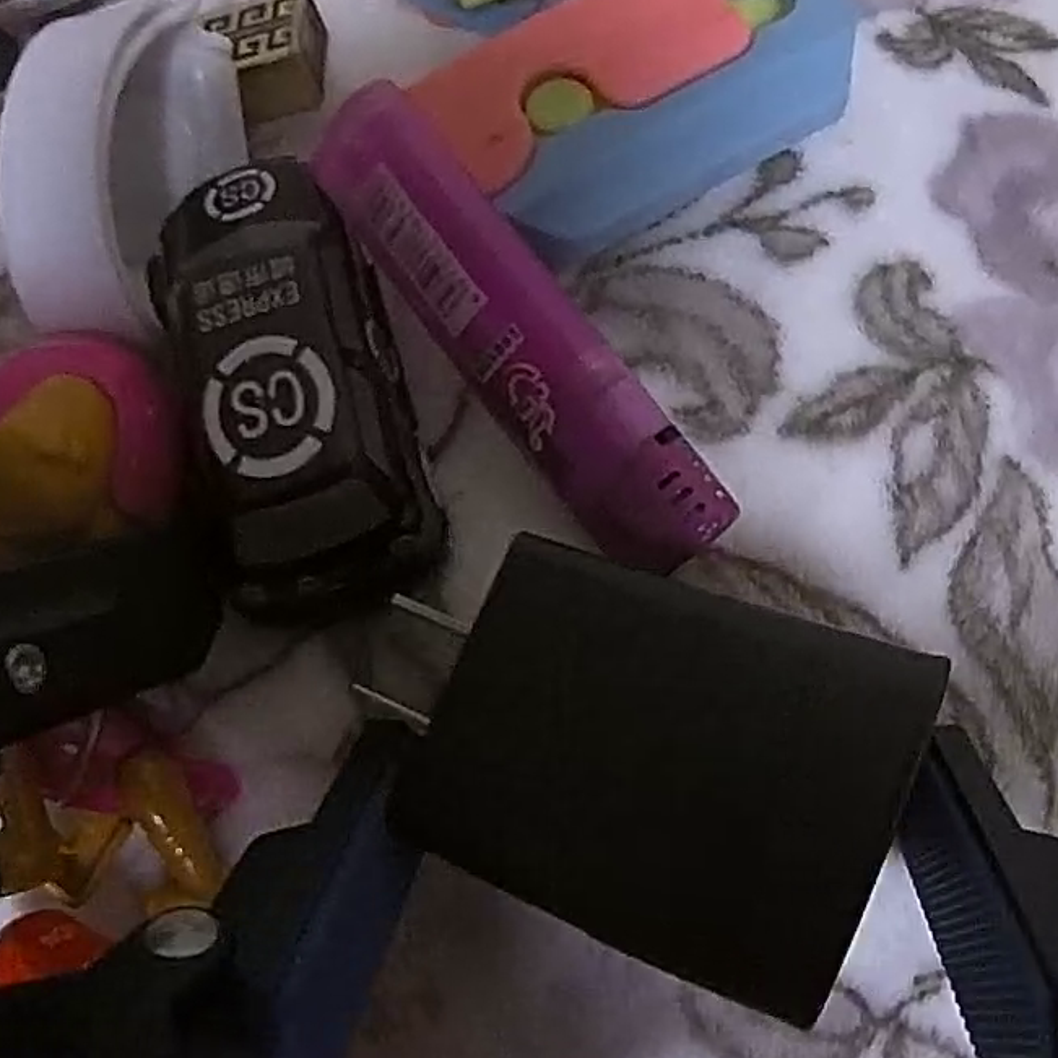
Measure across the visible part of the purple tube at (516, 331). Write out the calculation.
Real size ≈ 1.7 cm
Edge pixels: (463, 375), (564, 293)
Size in the image = sqrt((564 - 463)^2 + (375 - 293)^2) = 130 px
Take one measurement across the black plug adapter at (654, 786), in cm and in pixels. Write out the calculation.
Real size ≈ 3.6 cm
Edge pixels: (593, 934), (733, 600)
Size in the image = sqrt((733 - 593)^2 + (934 - 600)^2) = 362 px
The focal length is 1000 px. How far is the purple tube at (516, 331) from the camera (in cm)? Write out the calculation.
Depth = focal length * real size / size in the image = 1000 * 1.7 / 130 = 13.1 cm
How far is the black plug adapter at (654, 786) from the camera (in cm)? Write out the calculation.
Depth = focal length * real size / size in the image = 1000 * 3.6 / 362 = 9.9 cm
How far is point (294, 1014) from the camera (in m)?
0.07
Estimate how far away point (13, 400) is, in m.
0.11
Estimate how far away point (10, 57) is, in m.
0.18
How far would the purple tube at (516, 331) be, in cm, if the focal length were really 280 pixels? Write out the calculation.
Depth = focal length * real size / size in the image = 280 * 1.7 / 130 = 3.7 cm
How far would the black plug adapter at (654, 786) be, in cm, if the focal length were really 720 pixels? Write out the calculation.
Depth = focal length * real size / size in the image = 720 * 3.6 / 362 = 7.2 cm
